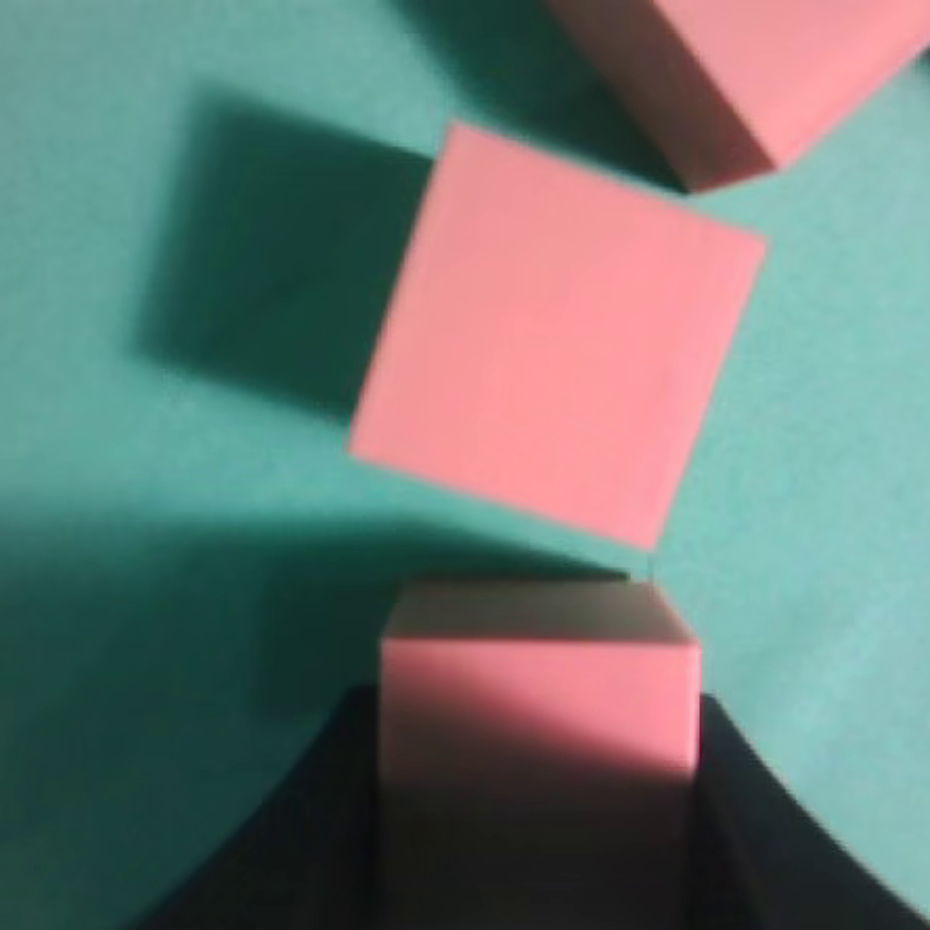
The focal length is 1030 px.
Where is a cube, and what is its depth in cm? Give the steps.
Position in the image: (564, 308)
Edges: (493, 500), (609, 181)
Size in pixels = √((609 - 493)² + (500 - 181)²) = 339 px
Real size ≈ 3.0 cm
Distance = focal length × real size / size in pixels = 1030 × 3.0 / 339 = 9.1 cm
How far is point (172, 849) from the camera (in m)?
0.125
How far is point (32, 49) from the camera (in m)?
0.108
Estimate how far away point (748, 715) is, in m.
0.132
